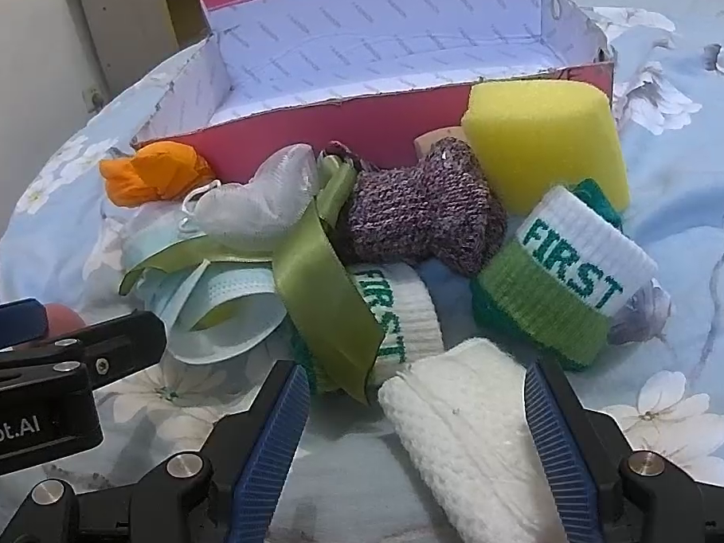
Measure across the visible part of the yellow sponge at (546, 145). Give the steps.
True span ≈ 5.7 cm
Endpoints: (472, 148), (619, 143)
Span in pixels = √((619 − 472)² + (148 − 143)²) = 147 px
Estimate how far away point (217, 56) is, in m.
0.370
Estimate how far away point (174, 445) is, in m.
0.149
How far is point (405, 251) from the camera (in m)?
0.185
